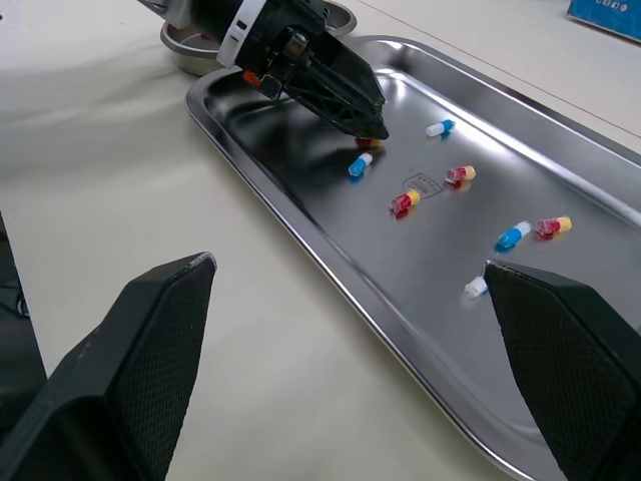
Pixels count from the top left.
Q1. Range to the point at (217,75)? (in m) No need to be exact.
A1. 0.28 meters.

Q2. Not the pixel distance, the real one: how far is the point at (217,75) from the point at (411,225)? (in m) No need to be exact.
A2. 0.17 meters.

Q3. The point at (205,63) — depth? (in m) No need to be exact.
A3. 0.31 meters.

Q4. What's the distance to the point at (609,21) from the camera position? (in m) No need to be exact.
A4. 0.42 meters.

